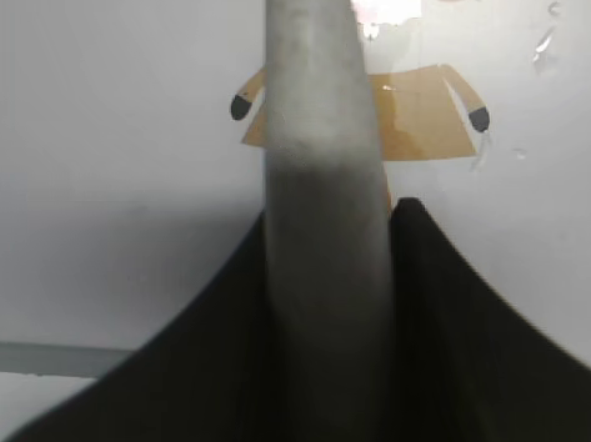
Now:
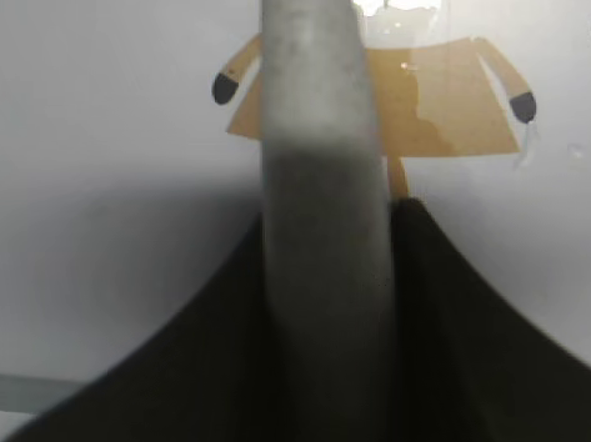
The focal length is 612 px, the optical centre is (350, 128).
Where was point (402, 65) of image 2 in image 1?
[384, 87]
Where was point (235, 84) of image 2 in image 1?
[249, 103]
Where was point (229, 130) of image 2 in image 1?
[243, 141]
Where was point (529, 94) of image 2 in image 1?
[483, 109]
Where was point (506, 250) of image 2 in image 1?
[468, 235]
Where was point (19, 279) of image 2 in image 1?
[66, 264]
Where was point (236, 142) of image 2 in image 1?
[249, 151]
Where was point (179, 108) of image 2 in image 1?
[201, 121]
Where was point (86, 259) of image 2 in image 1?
[124, 246]
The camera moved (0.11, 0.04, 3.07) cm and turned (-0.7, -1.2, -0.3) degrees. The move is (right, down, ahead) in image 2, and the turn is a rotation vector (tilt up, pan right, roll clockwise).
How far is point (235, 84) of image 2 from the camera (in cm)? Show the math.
In image 1: (249, 103)
Lens distortion: small
Without the rotation = (249, 103) rotated by (0.7, 1.2, 0.3) degrees = (262, 95)
Shift in x = 262 - 235 = 27 px
Pixels from centre = 262 - 350 = -88 px
Depth = (focal length * move right - pixels from centre * move ahead) / shift = (612 * 0.11 - (-88) * 3.07) / 27 = (67.32 - (-270.16)) / 27 = 337.48 / 27 = 12.5 cm
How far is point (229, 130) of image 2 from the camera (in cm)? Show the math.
In image 1: (243, 141)
Lens distortion: small
Without the rotation = (243, 141) rotated by (0.7, 1.2, 0.3) degrees = (256, 133)
Shift in x = 256 - 229 = 27 px
Pixels from centre = 256 - 350 = -94 px
Depth = (focal length * move right - pixels from centre * move ahead) / shift = (612 * 0.11 - (-94) * 3.07) / 27 = (67.32 - (-288.58)) / 27 = 355.9 / 27 = 13.2 cm
